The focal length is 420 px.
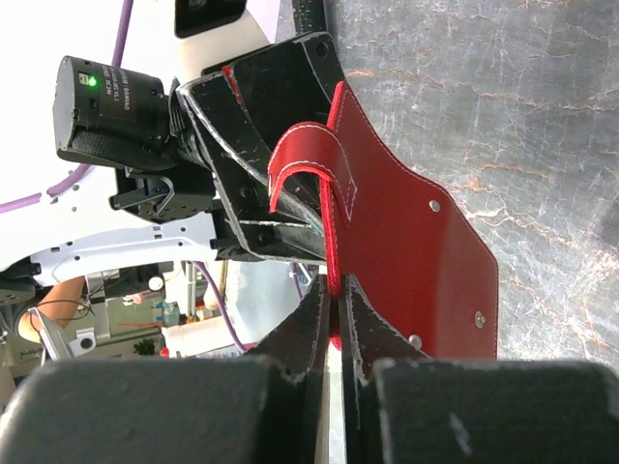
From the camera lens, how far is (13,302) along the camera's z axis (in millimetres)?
474

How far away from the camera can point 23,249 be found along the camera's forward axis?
39.9 centimetres

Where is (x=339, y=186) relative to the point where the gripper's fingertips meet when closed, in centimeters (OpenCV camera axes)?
(0.1, -3.4, 0.2)

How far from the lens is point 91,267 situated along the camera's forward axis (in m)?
0.490

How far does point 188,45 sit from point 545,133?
0.237 meters

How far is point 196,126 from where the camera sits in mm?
210

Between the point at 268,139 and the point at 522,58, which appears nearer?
the point at 268,139

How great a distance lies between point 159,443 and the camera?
1.20 inches

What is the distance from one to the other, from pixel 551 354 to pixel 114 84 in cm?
34.4

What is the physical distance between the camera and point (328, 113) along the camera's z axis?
23.6cm

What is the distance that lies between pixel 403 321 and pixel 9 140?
2.420ft

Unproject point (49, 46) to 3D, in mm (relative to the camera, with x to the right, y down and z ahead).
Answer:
(-371, -266, 625)

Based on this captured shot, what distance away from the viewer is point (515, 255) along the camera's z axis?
0.312 m

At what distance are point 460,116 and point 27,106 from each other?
2.106ft

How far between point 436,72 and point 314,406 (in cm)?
37.6

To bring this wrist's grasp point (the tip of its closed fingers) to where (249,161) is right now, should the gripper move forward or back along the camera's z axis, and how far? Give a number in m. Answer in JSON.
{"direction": "forward", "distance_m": 0.056}

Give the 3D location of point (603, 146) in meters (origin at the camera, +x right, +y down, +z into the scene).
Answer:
(0.183, -0.054, 0.246)

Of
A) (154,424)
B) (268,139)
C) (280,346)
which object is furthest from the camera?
(268,139)

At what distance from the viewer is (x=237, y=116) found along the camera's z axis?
20.7cm

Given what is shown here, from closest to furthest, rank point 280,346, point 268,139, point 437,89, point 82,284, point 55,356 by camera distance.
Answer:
point 280,346 → point 268,139 → point 437,89 → point 55,356 → point 82,284

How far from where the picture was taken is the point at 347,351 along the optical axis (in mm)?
82

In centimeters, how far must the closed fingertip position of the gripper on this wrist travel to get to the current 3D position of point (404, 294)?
3.9

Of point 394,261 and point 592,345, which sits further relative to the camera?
point 592,345

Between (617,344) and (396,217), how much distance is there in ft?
0.617

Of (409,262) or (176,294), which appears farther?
(176,294)

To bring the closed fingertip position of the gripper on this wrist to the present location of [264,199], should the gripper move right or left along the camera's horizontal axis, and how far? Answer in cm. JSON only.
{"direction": "left", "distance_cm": 3.4}

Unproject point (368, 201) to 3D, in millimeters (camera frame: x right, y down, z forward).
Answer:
(25, -13, 174)
